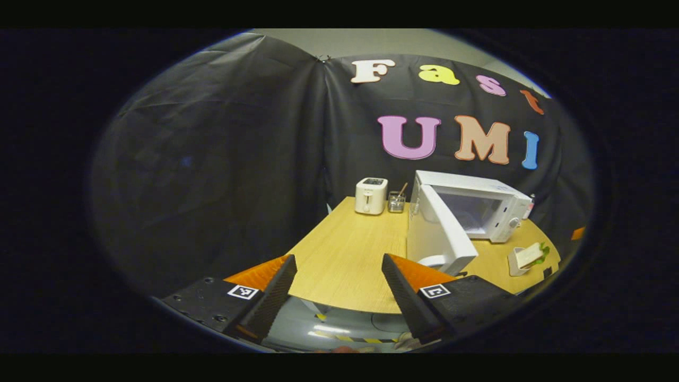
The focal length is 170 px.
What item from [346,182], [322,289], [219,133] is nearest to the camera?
[322,289]

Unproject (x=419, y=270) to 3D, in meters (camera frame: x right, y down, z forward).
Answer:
(0.060, 0.065, 0.104)

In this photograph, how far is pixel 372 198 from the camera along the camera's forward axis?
68.4 centimetres

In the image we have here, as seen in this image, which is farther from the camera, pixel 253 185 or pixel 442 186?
pixel 253 185

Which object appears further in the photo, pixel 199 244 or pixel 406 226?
pixel 406 226

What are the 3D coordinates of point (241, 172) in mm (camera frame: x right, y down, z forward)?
(-327, -79, 492)

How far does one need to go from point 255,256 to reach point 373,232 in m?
0.46

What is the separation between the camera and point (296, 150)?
0.71m

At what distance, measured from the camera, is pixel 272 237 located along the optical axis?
63.9cm

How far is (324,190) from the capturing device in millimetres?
972

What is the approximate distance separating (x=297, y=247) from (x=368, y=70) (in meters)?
1.04

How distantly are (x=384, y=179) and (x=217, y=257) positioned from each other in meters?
0.82

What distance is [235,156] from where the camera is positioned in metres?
0.47

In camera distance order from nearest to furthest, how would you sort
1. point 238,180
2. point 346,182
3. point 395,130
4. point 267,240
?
point 238,180 → point 267,240 → point 395,130 → point 346,182

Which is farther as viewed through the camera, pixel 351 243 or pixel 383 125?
pixel 383 125

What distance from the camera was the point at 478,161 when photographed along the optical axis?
2.075ft

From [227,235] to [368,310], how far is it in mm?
482

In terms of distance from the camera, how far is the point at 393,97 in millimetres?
715

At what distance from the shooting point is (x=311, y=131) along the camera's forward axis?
789 millimetres

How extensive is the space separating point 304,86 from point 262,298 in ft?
3.02

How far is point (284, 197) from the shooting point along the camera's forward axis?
684 millimetres

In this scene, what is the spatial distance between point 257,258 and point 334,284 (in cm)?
39.0

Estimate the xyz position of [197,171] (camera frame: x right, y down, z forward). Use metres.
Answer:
(-0.404, -0.073, 0.352)
